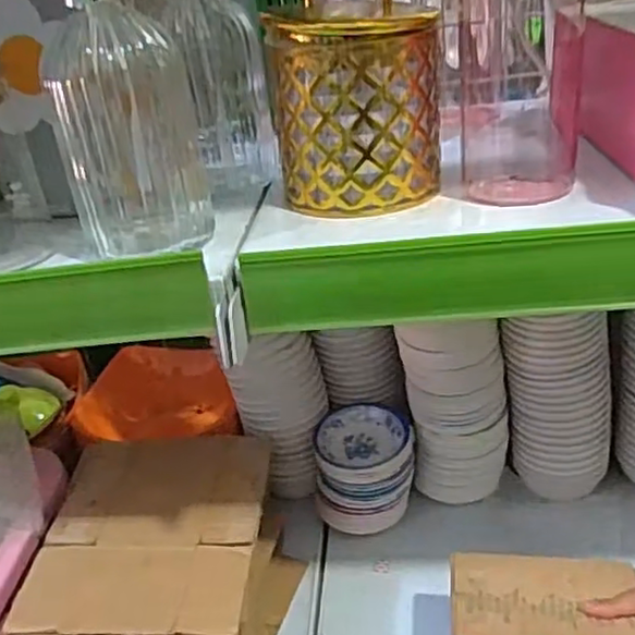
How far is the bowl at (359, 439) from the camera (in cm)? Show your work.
Endpoints: (315, 444), (413, 444)
Real span ≈ 9.2 cm
Span in the image = 413 - 315 = 98 px
Focal length ≈ 720 px
Distance from the camera = focal length × real span / span in the image = 720 × 9.2 / 98 = 67.6 cm
